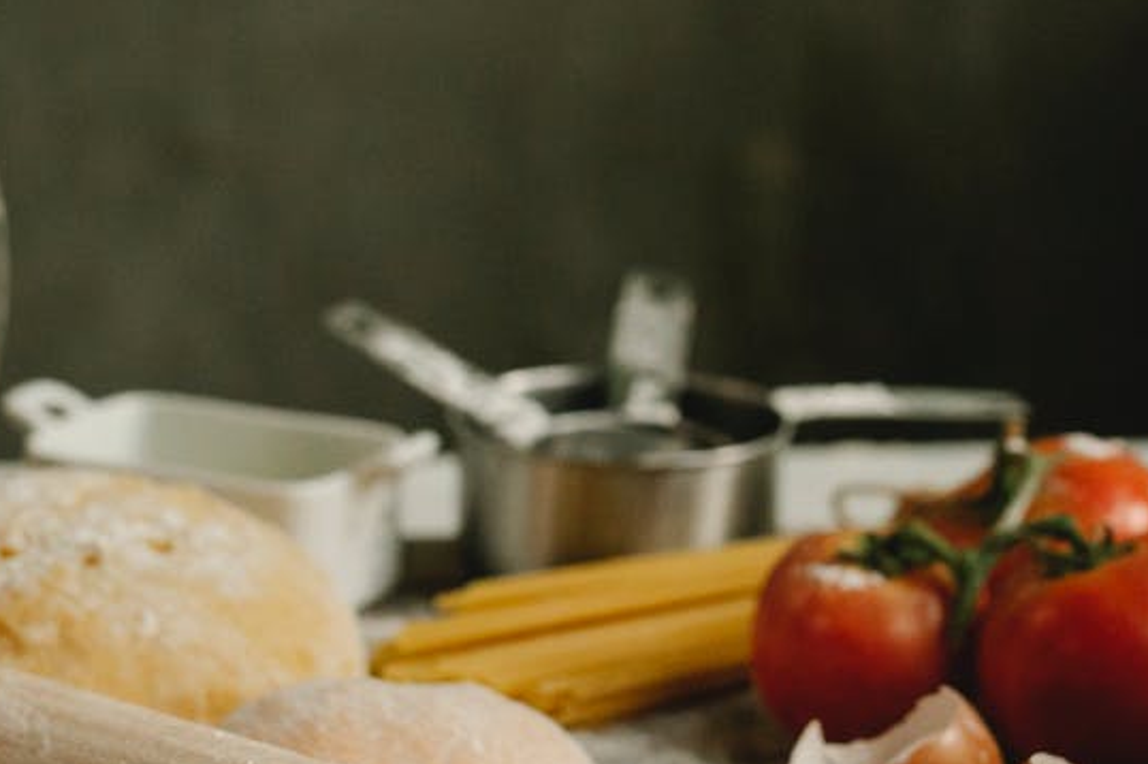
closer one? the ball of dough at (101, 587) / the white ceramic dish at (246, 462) ball of dough
